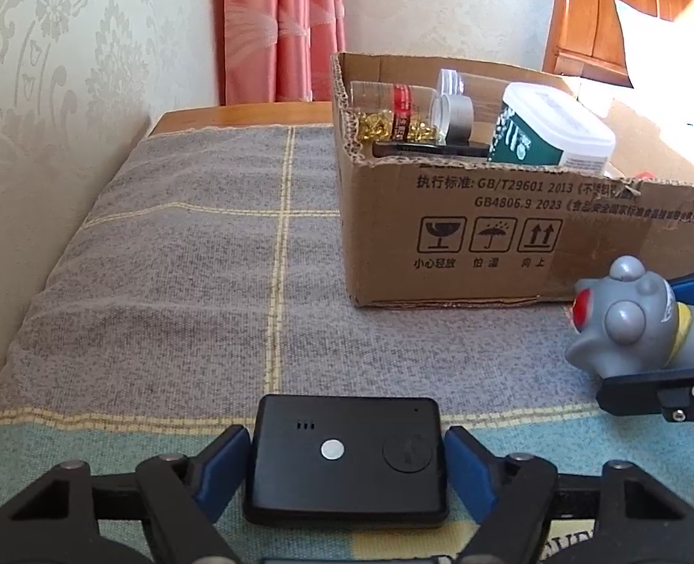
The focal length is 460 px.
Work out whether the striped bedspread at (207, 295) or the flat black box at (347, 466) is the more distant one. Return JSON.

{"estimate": "striped bedspread"}

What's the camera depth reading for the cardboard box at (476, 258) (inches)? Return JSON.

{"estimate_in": 8.1}

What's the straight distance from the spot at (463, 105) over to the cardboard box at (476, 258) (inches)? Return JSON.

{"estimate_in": 6.5}

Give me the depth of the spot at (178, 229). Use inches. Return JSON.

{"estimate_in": 10.2}

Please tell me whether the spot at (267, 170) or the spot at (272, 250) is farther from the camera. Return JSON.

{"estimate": "spot at (267, 170)"}

